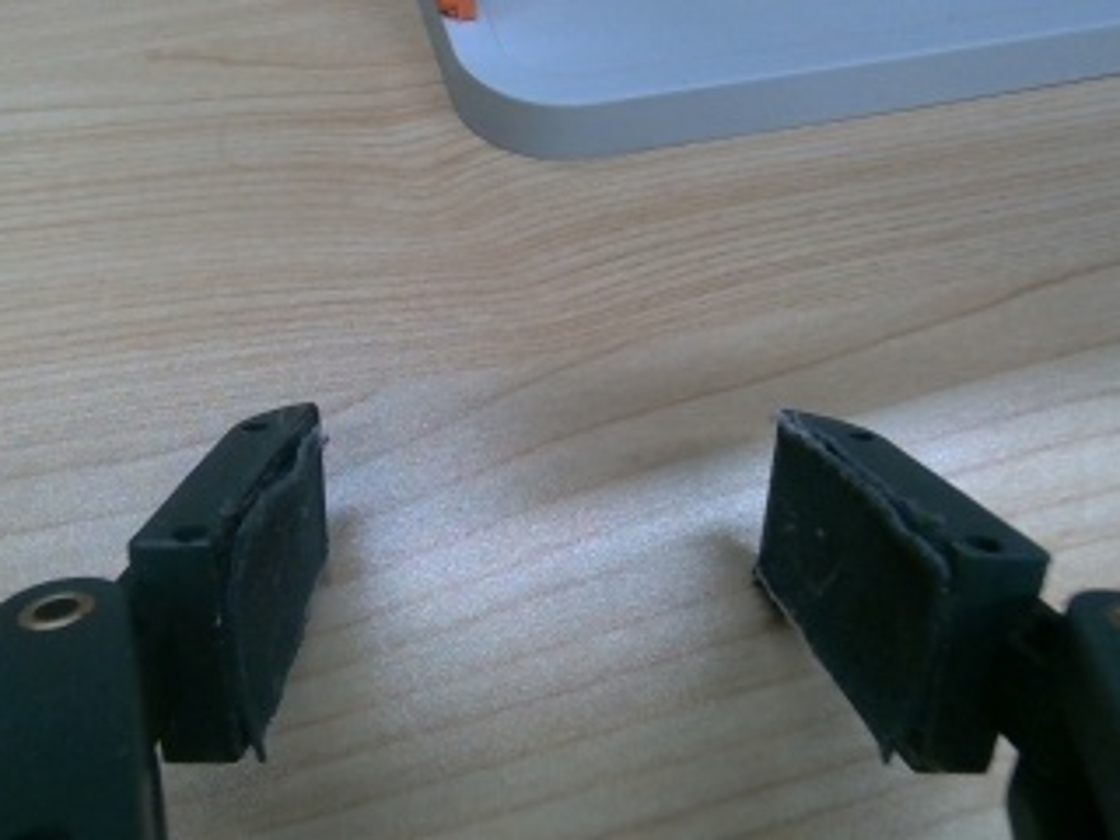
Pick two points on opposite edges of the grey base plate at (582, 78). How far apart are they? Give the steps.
True size ≈ 13.4 cm
Edge pixels: (446, 78), (1079, 78)
Apparent size = 1079 - 446 = 633 px
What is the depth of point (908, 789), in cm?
9.2
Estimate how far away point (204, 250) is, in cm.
13.5
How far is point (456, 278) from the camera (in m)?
0.132
